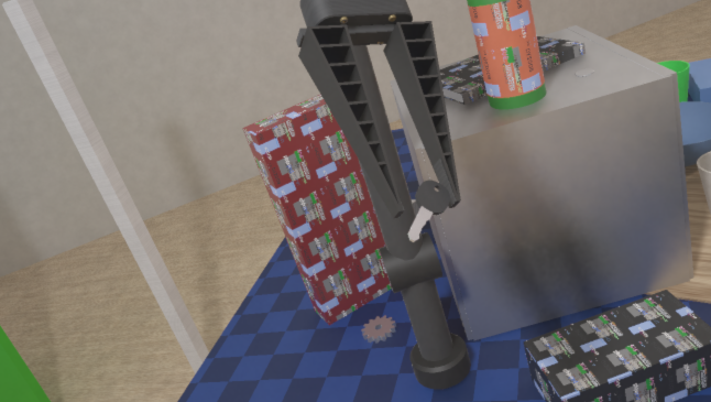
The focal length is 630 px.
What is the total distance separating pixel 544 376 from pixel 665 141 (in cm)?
30.2

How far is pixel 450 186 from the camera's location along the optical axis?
14.56 inches

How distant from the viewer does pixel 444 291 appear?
940 mm

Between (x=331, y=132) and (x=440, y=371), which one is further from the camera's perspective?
(x=331, y=132)

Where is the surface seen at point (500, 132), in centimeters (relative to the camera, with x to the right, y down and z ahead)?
(16.3, -7.7, 69.9)

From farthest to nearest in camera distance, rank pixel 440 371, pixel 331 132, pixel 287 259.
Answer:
pixel 287 259 → pixel 331 132 → pixel 440 371

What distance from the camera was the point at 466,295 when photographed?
0.789m

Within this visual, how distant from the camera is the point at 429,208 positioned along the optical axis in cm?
36.3

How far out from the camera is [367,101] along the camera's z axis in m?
0.373

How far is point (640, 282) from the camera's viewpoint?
792 mm

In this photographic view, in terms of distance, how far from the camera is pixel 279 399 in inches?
33.05

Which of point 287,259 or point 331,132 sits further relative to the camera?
point 287,259

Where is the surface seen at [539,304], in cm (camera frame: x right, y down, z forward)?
(23.6, 13.3, 80.0)

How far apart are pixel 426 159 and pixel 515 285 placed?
211 mm

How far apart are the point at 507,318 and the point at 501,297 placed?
34mm

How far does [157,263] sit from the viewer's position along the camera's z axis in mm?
1843

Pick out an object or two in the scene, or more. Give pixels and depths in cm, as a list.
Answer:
- gear (379, 329): 89.2 cm

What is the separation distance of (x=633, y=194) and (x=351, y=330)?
0.432 m
